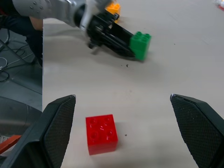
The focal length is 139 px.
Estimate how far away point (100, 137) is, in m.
0.137
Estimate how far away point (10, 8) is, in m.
0.249
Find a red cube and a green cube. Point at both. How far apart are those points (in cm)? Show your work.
Red cube: at (101, 133), depth ≈ 14.0 cm
Green cube: at (140, 44), depth ≈ 25.6 cm
Gap in the image plane ≈ 13.9 cm
Depth gap = 25.6 - 14.0 = 11.6 cm
Distance = √(gap in the image plane² + depth gap²) = √(13.9² + 11.6²) = 18.1 cm
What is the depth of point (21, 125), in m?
0.390
